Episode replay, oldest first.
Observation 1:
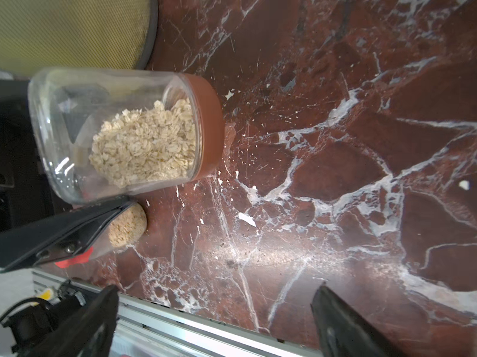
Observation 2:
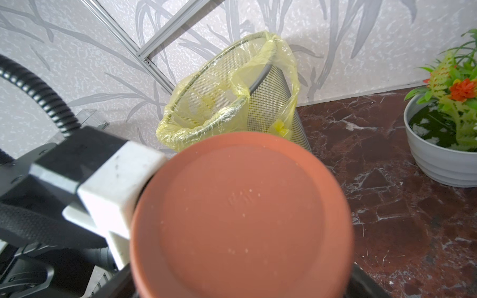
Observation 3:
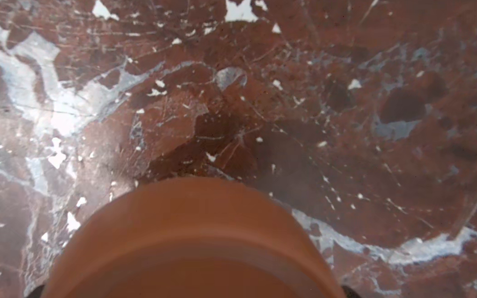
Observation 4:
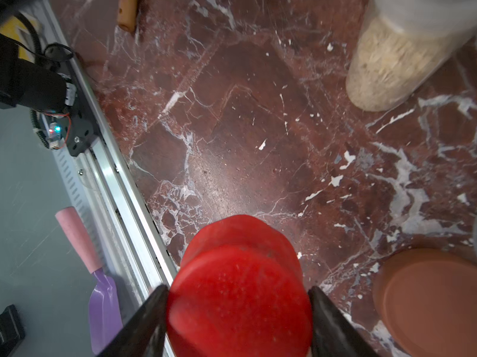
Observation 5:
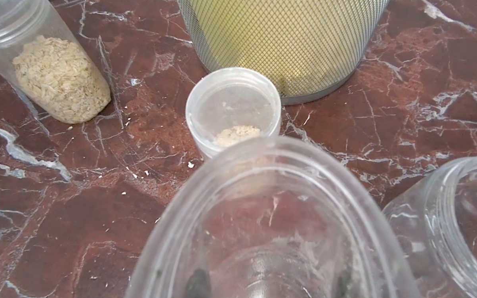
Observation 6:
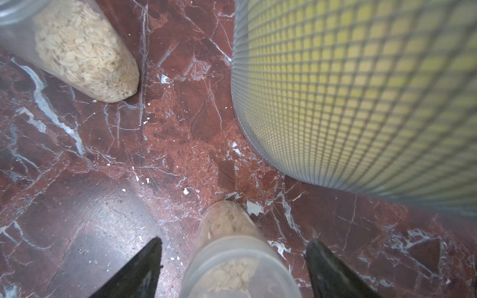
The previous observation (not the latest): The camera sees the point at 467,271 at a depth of 12.4 centimeters.
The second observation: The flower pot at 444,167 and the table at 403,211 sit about 9.2 centimeters from each other.
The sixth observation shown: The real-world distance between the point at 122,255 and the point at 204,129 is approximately 14.9 centimeters.
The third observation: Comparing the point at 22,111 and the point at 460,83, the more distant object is the point at 460,83.
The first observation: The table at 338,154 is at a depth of 23.1 centimeters.
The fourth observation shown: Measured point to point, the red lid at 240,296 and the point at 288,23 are 25.5 centimeters apart.
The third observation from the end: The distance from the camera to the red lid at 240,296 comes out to 7.3 centimeters.
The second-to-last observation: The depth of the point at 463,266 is 12.5 centimeters.
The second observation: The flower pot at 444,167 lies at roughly 25.2 centimeters from the camera.
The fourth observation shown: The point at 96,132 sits 32.2 centimeters from the camera.
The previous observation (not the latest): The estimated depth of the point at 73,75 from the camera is 26.1 centimeters.
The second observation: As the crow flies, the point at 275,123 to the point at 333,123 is 27.6 centimeters.
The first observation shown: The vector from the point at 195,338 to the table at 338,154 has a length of 34.4 centimeters.
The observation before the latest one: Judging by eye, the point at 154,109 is 30.3 centimeters from the camera.
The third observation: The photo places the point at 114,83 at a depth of 11.2 centimeters.
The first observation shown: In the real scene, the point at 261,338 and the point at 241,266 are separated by 9.7 centimeters, point to point.
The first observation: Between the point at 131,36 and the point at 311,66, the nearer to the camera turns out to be the point at 311,66.
